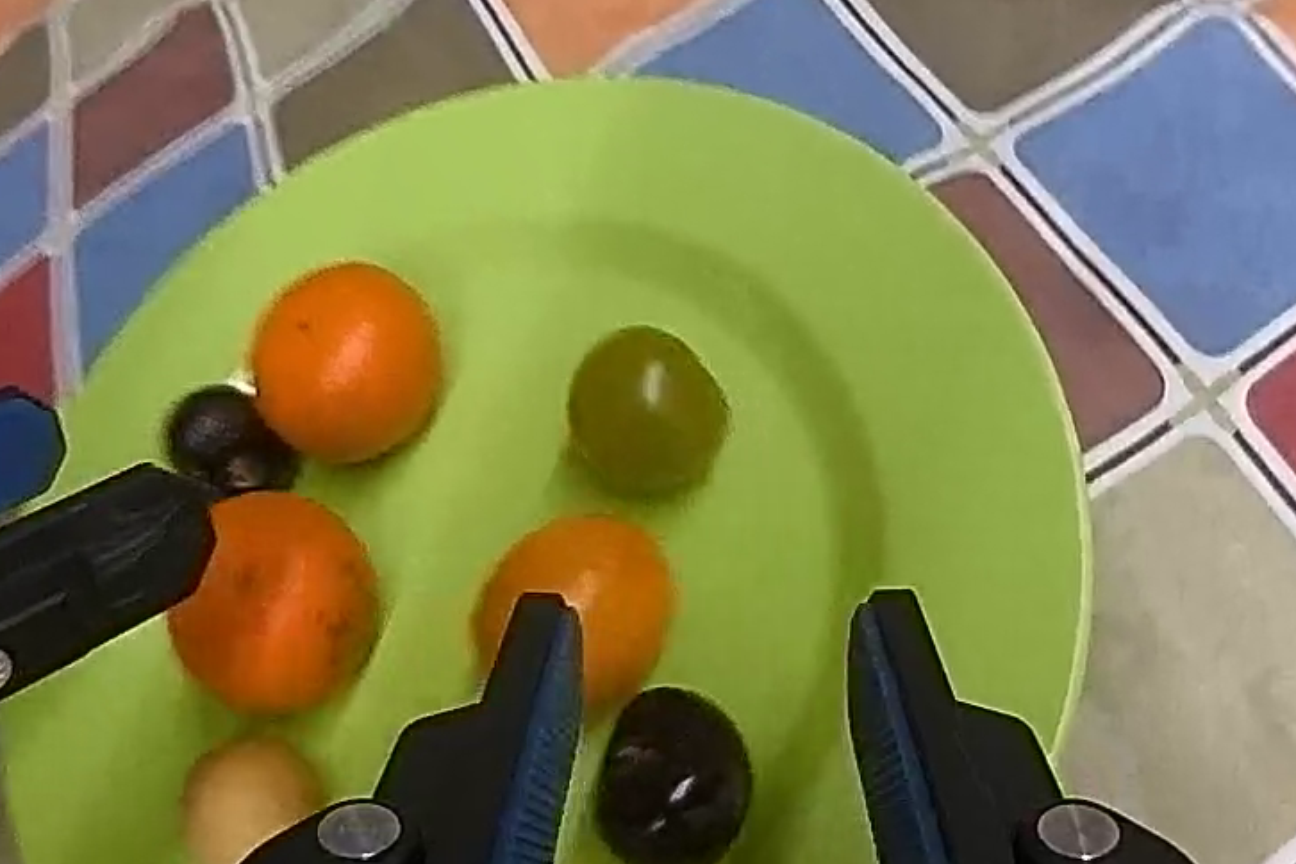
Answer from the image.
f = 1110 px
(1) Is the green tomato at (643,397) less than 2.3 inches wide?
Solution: yep
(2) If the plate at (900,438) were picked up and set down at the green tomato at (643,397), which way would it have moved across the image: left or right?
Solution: left
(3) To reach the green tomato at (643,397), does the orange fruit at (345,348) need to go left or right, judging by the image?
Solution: right
